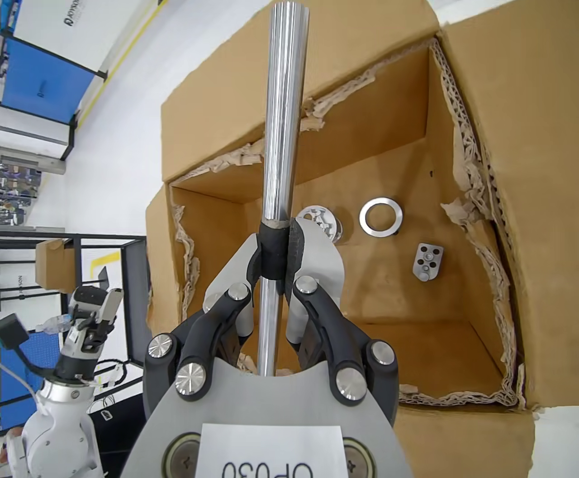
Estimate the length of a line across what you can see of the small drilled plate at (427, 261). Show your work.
Physical span ≈ 4.4 cm
Edges: (422, 281), (431, 244)
Apparent span = √((431 − 422)² + (281 − 244)²) = 38 px
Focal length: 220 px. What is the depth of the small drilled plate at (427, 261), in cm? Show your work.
Depth = focal length × physical span / apparent span = 220 × 4.4 / 38 = 25.5 cm
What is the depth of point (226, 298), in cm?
8.4
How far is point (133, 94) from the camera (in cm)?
220.9
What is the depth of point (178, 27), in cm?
177.7
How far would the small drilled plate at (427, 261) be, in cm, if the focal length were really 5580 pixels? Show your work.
Depth = focal length × physical span / apparent span = 5580 × 4.4 / 38 = 646.1 cm
